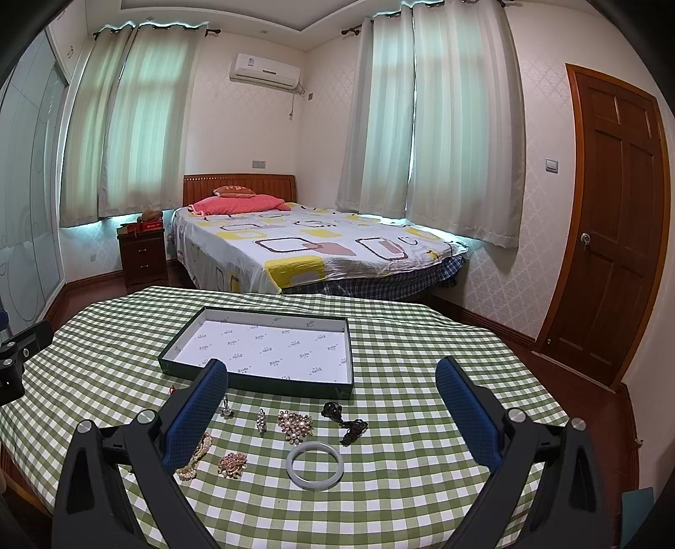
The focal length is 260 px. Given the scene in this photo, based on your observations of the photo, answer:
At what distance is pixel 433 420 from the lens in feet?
1.10

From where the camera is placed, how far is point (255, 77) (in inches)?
81.69

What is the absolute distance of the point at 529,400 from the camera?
0.35 metres

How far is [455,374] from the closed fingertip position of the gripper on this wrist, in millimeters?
62

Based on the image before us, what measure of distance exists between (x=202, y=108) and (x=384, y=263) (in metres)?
2.55

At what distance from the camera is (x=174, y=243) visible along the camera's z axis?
6.721 ft

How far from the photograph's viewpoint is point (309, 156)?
9.019ft

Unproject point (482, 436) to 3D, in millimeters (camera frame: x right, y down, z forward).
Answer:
(52, 50, 66)

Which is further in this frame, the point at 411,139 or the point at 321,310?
the point at 411,139

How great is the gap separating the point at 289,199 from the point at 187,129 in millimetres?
1513

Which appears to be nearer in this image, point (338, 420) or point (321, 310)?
point (338, 420)

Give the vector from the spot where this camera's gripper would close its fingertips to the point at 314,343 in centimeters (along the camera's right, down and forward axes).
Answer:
(-3.3, 7.2, 38.7)

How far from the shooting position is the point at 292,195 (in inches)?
120.08

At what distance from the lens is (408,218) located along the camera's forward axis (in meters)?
1.93

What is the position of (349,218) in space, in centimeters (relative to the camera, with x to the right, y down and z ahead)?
(15.9, -57.8, 205.5)

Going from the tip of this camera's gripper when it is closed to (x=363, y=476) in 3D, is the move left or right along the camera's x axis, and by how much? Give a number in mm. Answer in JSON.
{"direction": "right", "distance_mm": 39}

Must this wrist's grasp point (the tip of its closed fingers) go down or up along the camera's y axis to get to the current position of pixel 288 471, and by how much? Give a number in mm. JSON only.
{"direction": "down", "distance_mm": 176}

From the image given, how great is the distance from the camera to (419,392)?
1.297 ft

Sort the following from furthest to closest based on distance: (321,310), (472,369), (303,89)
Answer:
(303,89)
(321,310)
(472,369)

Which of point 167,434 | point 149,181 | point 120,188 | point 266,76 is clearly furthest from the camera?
point 266,76

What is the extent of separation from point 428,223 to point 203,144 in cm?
235.3

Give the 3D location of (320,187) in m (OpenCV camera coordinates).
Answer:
(-0.102, -1.134, 2.708)

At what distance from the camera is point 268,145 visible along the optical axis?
267.4 cm

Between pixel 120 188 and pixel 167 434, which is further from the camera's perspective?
pixel 120 188

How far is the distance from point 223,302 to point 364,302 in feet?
1.33

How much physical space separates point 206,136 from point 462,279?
9.135 feet

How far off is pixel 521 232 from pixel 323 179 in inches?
80.87
